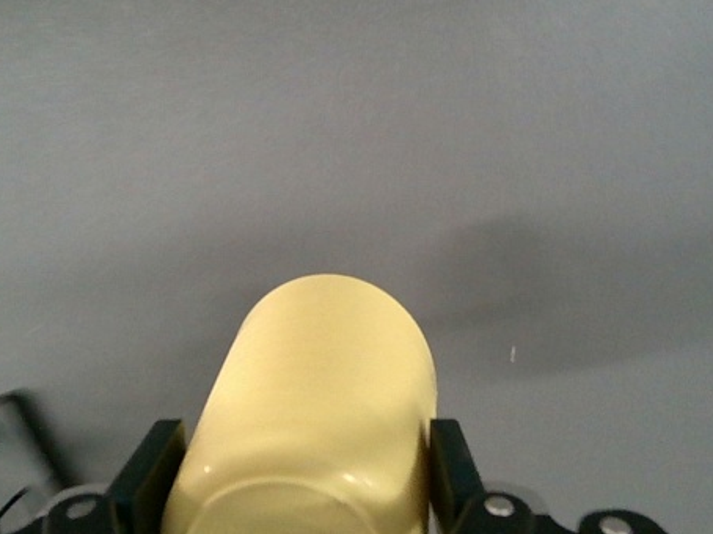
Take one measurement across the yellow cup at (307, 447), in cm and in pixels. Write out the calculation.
Physical span ≈ 5.3 cm
Endpoints: (192, 439), (424, 457)
Span in pixels = sqrt((424 - 192)^2 + (457 - 439)^2) = 233 px
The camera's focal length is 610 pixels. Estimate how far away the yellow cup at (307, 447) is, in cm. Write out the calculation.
Distance = focal length * physical span / span in pixels = 610 * 5.3 / 233 = 13.9 cm
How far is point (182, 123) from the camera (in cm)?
29.1
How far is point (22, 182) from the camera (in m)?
0.309
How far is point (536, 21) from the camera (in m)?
0.261
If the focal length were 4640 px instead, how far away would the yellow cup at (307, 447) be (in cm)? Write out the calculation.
Distance = focal length * physical span / span in pixels = 4640 * 5.3 / 233 = 105.5 cm
